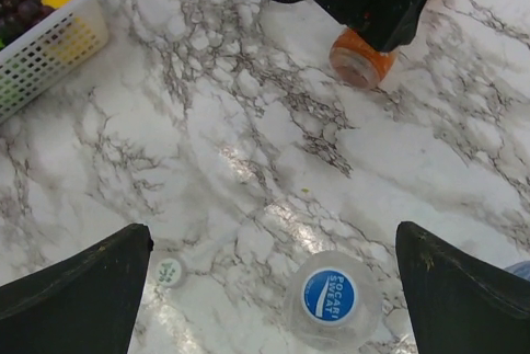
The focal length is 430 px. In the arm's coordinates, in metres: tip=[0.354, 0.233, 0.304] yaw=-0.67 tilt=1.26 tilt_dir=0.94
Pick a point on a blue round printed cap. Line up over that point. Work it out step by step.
Blue round printed cap: pixel (327, 297)
Where the gripper would land: (319, 307)
Gap right in the image ≈ 0.016 m
Gap up in the image ≈ -0.014 m (measured parallel to the ground, though from here the point appears above the landing spot)
Image right, in the arm's axes = (cos(yaw), sin(yaw)) = (cos(-0.67), sin(-0.67)) = (0.784, -0.621)
Image up, in the arm's axes = (-sin(yaw), cos(yaw)) = (0.621, 0.784)
Move = gap right × image right + gap up × image up = 0.016 × (0.784, -0.621) + (-0.014) × (0.621, 0.784) = (0.004, -0.021) m
Target = tip + move = (0.354, 0.233) + (0.004, -0.021) = (0.358, 0.212) m
Distance to move = √(0.004² + (-0.021)²) = 0.021 m
Already lined up (within 0.02 m)? 0.021 ≥ 0.02, so no
